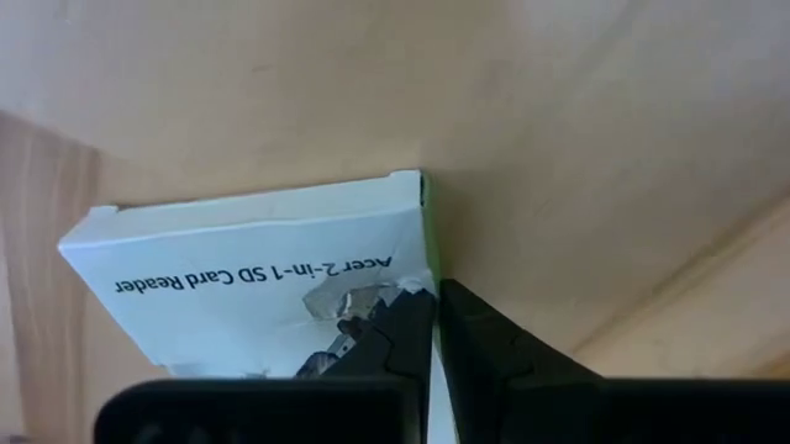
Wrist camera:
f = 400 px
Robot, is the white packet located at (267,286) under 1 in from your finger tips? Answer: No
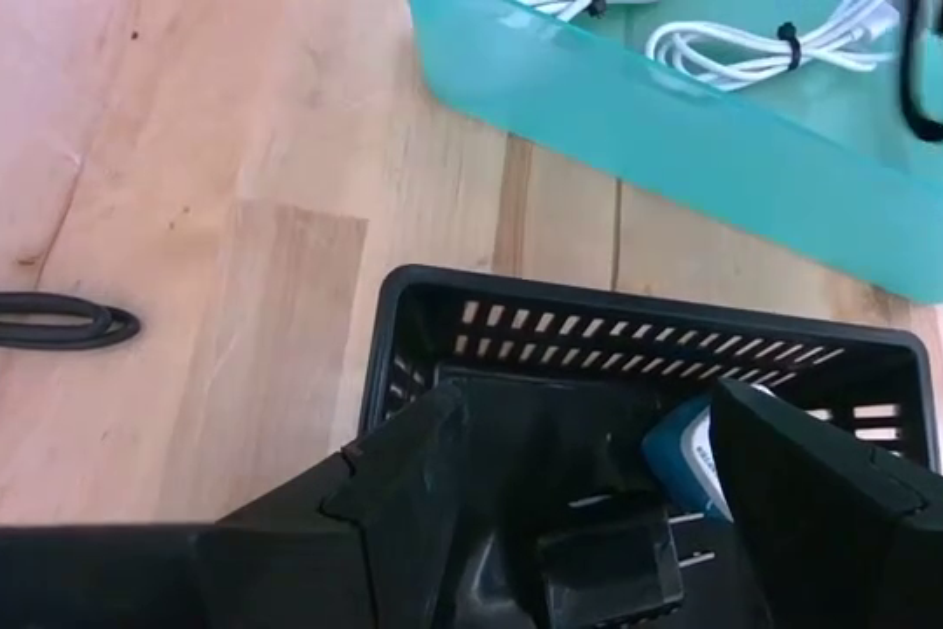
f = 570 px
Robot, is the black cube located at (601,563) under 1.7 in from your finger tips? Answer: No
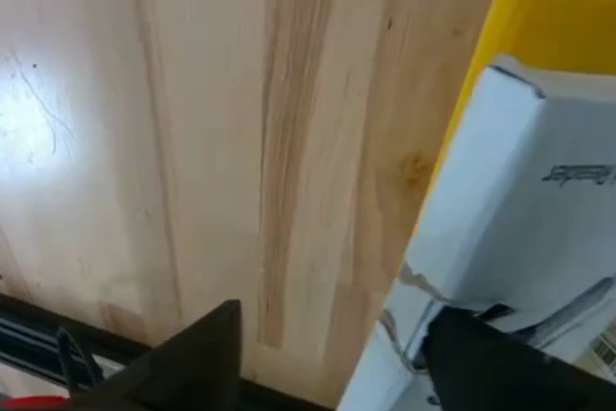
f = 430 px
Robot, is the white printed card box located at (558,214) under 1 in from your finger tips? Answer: No
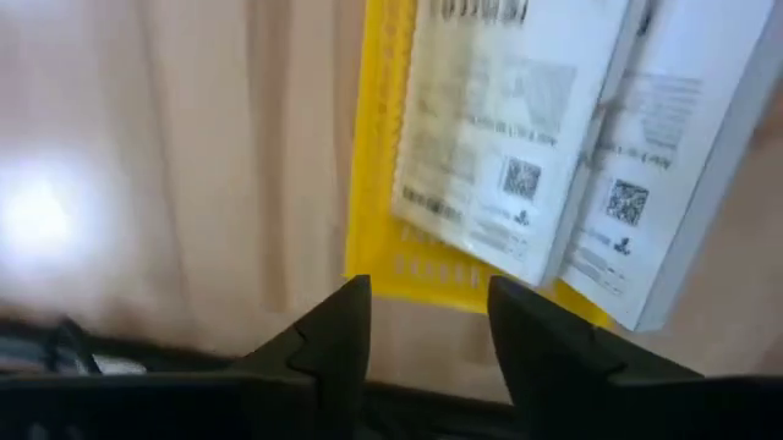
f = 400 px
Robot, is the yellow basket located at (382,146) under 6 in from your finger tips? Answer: Yes
